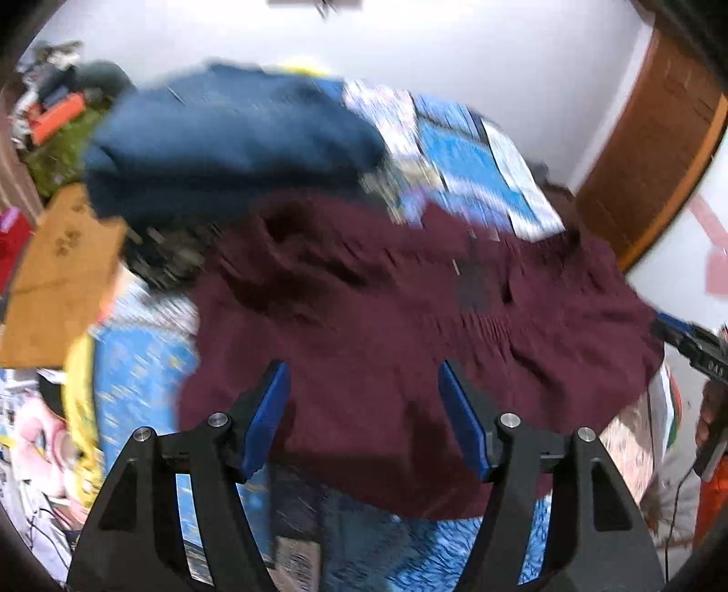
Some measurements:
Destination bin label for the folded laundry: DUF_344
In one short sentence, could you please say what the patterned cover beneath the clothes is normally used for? It is normally used to cover a bed.
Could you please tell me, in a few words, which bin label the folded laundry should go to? Bin DUF_344
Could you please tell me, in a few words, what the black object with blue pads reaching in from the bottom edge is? A robot gripper
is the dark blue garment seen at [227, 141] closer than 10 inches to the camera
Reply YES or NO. YES
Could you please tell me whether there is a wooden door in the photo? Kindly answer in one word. Yes
